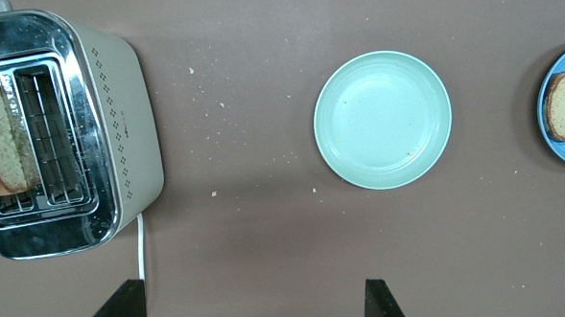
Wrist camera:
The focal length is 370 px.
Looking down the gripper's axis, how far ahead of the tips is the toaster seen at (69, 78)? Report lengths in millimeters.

~205 millimeters

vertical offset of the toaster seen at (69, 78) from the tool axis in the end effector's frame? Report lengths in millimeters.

112 millimeters up

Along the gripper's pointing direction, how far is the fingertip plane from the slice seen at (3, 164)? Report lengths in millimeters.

~180 millimeters

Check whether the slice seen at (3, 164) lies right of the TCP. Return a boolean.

false

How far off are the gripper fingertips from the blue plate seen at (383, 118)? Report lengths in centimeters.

~43.0 centimeters

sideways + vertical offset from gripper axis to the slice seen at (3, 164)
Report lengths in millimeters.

247 millimeters left / 30 millimeters up

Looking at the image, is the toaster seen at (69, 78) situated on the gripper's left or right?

left

